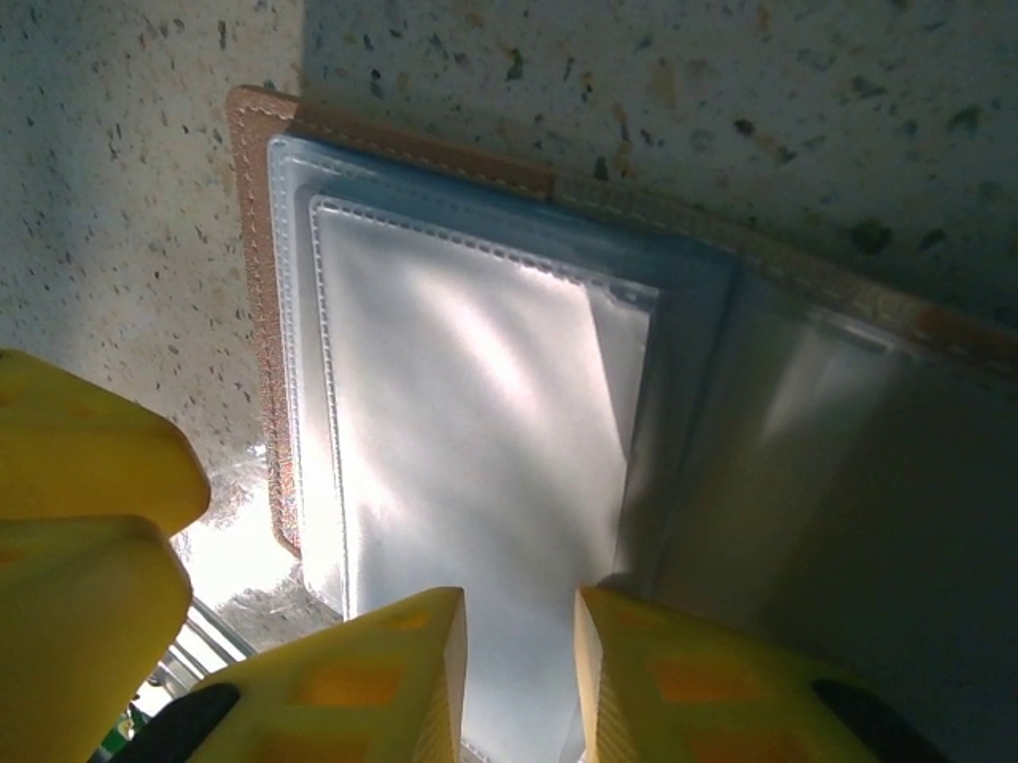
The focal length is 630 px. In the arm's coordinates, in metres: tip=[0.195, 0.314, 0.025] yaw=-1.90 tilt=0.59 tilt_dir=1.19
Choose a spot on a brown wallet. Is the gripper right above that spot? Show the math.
Brown wallet: at (260, 112)
Spot straight below the gripper: (538, 598)
Gap right in the image ≈ -0.062 m
Gap up in the image ≈ 0.070 m
Image right, in the arm's axes = (cos(yaw), sin(yaw)) = (cos(-1.90), sin(-1.90)) = (-0.323, -0.946)
Image up, in the arm's axes = (-sin(yaw), cos(yaw)) = (0.946, -0.323)
Move = gap right * image right + gap up * image up = -0.062 * (-0.323, -0.946) + 0.070 * (0.946, -0.323) = (0.086, 0.036) m
Goal = tip + move = (0.195, 0.314) + (0.086, 0.036) = (0.281, 0.350) m
Length of the move = sqrt(0.086^2 + 0.036^2) = 0.093 m
Lined up (within 0.02 m)? 0.093 >= 0.02, so no
